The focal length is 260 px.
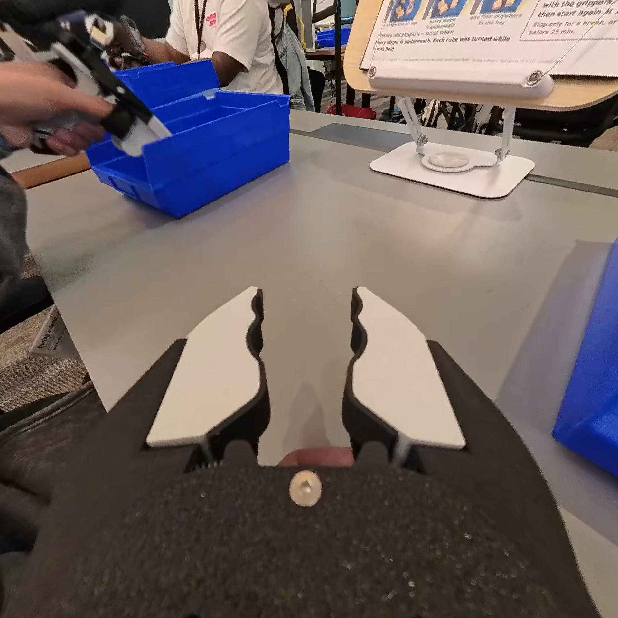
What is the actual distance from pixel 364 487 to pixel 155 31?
4592 mm

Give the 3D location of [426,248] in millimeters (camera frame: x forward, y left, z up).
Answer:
(301, -137, 70)

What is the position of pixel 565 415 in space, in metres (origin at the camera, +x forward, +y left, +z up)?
(0.156, -0.154, -0.064)

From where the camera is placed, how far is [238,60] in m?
1.040

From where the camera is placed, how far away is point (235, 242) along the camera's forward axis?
1.125 ft

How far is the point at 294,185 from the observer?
445mm

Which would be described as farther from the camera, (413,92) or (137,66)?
(137,66)

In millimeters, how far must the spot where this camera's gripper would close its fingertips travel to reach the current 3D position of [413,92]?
361

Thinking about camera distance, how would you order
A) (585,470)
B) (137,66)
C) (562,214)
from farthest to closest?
(137,66) → (562,214) → (585,470)

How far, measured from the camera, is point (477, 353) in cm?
20.7

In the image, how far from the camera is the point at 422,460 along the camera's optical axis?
0.190 feet

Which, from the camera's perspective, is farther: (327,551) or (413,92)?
(413,92)

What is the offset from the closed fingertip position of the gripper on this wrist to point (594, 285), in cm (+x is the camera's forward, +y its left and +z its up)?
(9.9, -26.8, 1.3)

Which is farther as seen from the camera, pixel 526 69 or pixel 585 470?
pixel 526 69

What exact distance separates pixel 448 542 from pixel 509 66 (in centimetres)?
41.5

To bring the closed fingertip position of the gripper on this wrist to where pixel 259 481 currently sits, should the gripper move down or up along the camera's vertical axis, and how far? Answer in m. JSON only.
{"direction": "down", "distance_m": 0.043}

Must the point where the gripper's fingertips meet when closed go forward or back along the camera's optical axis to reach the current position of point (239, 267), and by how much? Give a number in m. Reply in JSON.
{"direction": "forward", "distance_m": 0.163}

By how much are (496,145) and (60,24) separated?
0.647m

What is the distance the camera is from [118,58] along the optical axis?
871 mm

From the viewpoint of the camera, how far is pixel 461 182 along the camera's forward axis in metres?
0.394

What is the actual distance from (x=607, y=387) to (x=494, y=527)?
129mm

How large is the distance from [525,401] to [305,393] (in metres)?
0.153

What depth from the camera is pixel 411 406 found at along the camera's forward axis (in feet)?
0.227

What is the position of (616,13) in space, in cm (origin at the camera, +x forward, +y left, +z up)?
(22.5, -26.6, 25.6)

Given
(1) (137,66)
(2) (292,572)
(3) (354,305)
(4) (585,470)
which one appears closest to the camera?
(2) (292,572)

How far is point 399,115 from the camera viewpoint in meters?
2.847

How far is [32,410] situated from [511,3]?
0.708m
